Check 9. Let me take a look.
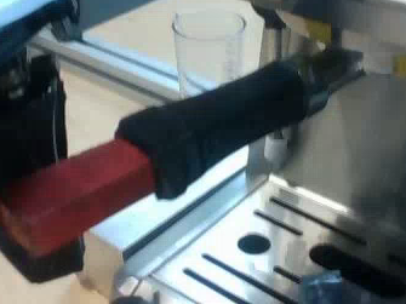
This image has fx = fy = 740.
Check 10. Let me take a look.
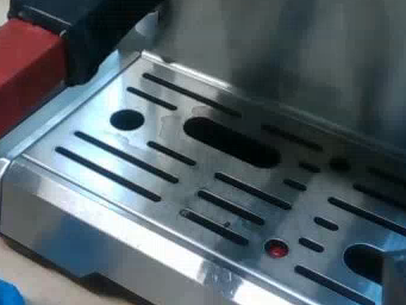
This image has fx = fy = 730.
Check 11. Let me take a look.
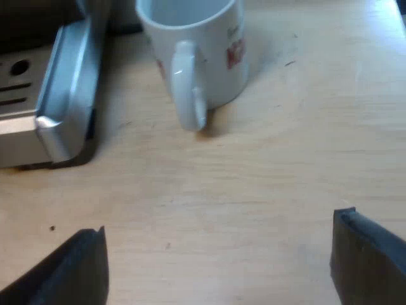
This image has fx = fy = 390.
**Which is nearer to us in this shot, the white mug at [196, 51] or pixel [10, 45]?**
The white mug at [196, 51].

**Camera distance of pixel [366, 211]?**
282 millimeters.

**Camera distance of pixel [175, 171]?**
329 millimeters.

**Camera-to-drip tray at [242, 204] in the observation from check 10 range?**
353 millimeters.

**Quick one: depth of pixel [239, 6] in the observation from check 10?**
389 millimeters.

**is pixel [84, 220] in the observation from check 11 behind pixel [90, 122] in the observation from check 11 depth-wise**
No.

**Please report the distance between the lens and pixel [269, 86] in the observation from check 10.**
407 millimeters.

